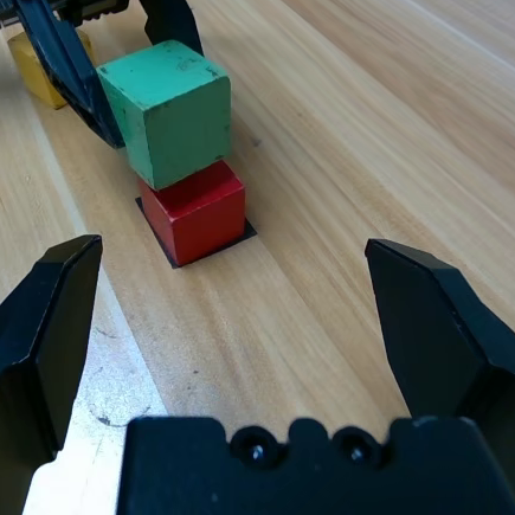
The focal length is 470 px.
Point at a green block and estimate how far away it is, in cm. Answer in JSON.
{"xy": [172, 94], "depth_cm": 17.4}
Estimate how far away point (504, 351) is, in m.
0.079
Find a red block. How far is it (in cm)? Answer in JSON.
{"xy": [199, 210], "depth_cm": 21.3}
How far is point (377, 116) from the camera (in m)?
0.288
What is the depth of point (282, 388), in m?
0.197
